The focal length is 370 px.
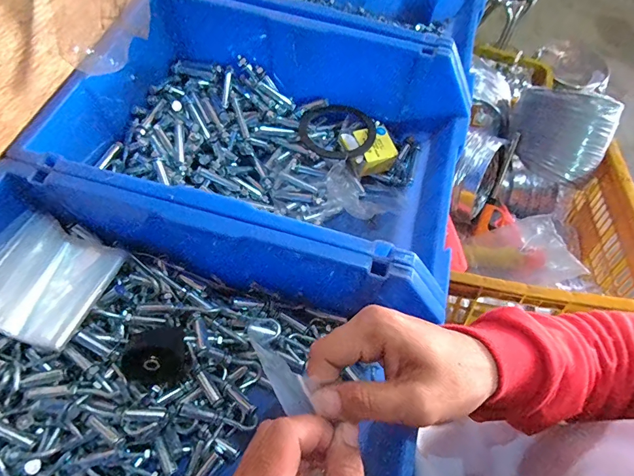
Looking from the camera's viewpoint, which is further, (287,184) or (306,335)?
(287,184)

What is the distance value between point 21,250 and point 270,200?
0.280m

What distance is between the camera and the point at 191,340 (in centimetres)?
38.4

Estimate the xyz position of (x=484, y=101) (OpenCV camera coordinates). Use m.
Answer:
(0.311, -0.253, 0.695)

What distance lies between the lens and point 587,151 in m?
0.630

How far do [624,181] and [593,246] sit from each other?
0.116 metres

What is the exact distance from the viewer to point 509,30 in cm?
184.5

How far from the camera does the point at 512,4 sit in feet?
5.558

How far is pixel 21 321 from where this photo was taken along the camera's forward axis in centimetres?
36.0

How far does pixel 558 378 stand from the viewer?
260 mm

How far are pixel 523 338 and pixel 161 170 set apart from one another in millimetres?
417

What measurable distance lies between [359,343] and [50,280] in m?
0.339

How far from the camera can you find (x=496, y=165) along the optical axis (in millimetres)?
728

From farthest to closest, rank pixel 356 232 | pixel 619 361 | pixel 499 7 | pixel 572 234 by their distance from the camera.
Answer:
pixel 499 7 > pixel 572 234 > pixel 356 232 > pixel 619 361

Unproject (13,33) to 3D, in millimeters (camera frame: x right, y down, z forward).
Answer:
(-269, -181, 333)

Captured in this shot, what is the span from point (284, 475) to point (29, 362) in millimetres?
315

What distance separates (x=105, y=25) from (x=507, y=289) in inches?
21.55

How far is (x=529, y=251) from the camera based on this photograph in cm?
62.7

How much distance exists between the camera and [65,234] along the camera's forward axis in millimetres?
401

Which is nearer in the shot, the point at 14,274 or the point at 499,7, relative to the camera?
the point at 14,274

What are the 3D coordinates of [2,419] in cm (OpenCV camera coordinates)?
(-27.8, 16.1, 33.2)

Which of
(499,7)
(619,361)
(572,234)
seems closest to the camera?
(619,361)

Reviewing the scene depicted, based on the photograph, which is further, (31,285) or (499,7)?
(499,7)
